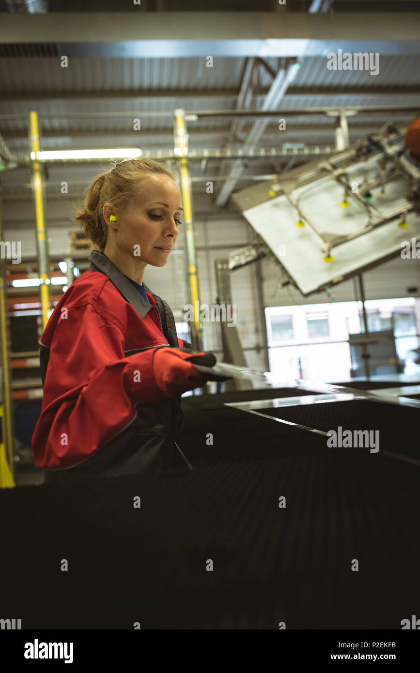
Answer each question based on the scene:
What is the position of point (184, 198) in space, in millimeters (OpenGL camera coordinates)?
(-194, 1046, -3672)

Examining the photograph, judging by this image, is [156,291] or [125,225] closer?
[125,225]

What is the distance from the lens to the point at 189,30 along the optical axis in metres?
4.55

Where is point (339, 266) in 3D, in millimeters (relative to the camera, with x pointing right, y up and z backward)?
(874, 475, -3270)

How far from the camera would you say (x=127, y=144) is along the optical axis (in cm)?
723

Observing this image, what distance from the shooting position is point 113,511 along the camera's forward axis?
396 mm

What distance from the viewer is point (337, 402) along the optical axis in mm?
718

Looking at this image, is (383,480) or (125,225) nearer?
(383,480)

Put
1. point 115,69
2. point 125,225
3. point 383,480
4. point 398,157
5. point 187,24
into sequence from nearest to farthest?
point 383,480
point 125,225
point 398,157
point 187,24
point 115,69

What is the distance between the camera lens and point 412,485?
0.41 metres

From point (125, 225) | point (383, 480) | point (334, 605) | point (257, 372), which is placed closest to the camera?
point (334, 605)

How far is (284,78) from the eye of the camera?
17.6 feet

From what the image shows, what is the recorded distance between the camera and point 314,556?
1.14 ft

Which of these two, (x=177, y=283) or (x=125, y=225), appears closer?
(x=125, y=225)

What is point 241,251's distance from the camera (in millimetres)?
3531

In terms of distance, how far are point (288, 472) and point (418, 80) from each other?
312 inches

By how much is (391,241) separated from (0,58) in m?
4.64

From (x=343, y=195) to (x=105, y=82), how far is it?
4332 mm

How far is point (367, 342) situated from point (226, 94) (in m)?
3.92

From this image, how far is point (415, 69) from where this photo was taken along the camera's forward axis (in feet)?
21.6

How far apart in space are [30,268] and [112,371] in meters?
5.63

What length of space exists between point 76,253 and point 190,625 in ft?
16.6

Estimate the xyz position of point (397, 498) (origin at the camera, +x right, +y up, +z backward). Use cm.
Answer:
(15, -13, -39)
